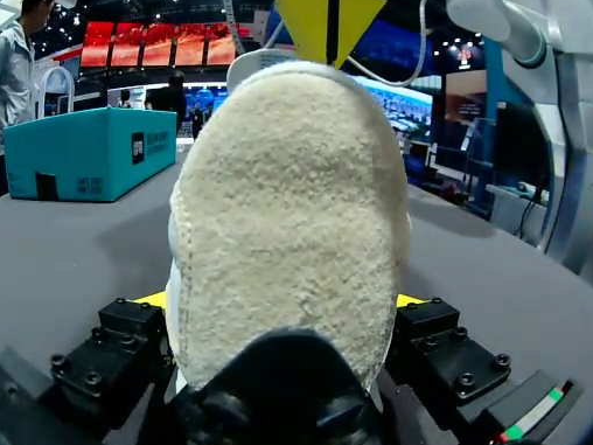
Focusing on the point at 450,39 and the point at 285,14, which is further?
the point at 450,39

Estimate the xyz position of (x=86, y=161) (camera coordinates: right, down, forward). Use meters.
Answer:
(-0.307, -0.081, 0.257)

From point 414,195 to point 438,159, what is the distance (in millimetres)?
4093

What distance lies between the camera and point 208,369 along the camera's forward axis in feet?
0.169

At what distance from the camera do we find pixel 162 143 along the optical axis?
48.8 centimetres

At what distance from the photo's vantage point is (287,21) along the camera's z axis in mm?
69

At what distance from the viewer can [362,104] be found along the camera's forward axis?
0.058 metres

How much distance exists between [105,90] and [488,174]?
6791mm

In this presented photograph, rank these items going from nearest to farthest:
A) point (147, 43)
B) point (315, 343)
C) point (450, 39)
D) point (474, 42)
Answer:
point (315, 343)
point (474, 42)
point (450, 39)
point (147, 43)

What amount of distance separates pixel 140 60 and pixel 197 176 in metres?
5.983

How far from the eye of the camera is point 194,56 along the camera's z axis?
13.098ft

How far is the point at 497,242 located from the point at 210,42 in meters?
5.661

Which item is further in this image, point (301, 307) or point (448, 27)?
point (448, 27)

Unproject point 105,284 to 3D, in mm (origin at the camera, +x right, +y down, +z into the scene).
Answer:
(-142, 50, 141)

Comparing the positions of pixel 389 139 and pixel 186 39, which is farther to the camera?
pixel 186 39

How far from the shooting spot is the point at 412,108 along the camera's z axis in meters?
2.797

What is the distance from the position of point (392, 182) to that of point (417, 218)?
31.4 cm

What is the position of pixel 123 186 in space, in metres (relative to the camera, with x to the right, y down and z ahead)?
(-0.273, -0.051, 0.318)

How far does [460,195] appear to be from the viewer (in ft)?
9.085

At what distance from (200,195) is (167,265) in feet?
0.517

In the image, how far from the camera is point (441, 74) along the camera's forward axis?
3396mm

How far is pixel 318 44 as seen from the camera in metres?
0.072

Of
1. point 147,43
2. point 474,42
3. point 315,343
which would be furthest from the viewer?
point 147,43
